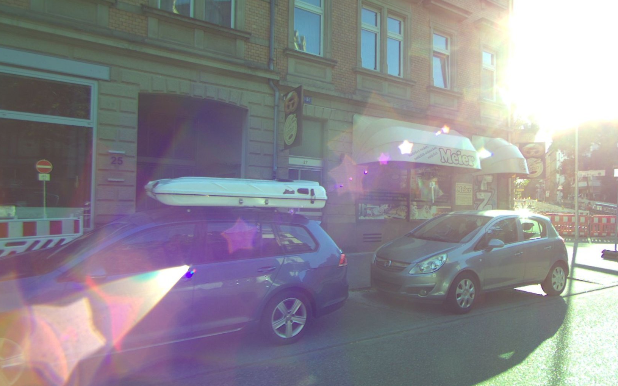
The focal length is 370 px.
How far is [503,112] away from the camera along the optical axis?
14.6 meters

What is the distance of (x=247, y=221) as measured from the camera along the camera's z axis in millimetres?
4212

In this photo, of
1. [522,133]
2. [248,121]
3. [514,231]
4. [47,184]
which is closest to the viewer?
[514,231]

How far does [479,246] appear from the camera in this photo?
19.2ft

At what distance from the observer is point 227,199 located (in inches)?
156

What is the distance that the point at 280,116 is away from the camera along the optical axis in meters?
9.77

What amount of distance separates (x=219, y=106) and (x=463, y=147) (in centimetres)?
755

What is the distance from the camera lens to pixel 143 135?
39.7 ft

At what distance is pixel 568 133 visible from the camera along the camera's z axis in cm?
6098

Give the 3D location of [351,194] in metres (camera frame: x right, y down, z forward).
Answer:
(1.24, 0.06, 10.87)

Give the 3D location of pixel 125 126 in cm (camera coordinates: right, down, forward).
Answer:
(-392, -136, 803)

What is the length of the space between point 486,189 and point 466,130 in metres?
2.31

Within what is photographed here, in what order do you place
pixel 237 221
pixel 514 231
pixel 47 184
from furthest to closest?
pixel 47 184
pixel 514 231
pixel 237 221

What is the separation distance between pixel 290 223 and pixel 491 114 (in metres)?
12.6

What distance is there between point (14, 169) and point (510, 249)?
43.1 ft

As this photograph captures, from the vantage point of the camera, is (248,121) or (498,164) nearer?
(248,121)

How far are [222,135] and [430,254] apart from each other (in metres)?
7.70

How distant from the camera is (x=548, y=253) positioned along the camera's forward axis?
21.5 feet

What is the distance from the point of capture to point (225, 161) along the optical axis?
1102 cm

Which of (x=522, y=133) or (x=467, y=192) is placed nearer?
(x=467, y=192)

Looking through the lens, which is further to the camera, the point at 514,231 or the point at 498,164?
the point at 498,164

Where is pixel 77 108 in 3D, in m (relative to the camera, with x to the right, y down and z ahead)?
(-5.34, -1.87, 8.70)

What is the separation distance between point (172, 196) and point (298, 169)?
6.70 metres
